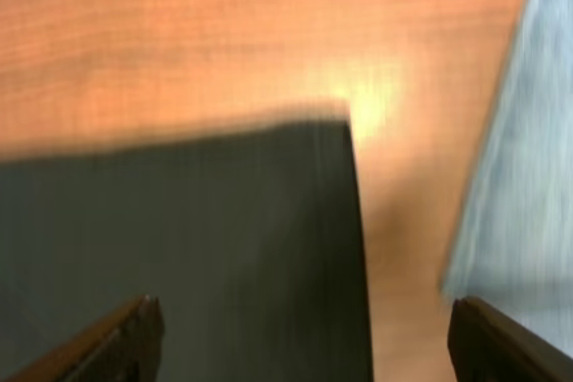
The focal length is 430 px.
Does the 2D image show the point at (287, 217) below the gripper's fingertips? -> No.
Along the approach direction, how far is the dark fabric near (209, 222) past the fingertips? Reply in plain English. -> The along-axis distance from the fingertips to the dark fabric works out to 10.7 cm.
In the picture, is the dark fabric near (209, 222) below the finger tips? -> No.
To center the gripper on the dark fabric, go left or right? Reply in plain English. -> Compared with the jaws, the dark fabric is off to the left.
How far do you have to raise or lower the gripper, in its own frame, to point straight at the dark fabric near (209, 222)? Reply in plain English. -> The TCP, moving up or down in the gripper frame to center on the dark fabric near (209, 222), needs to go 4.4 cm down.
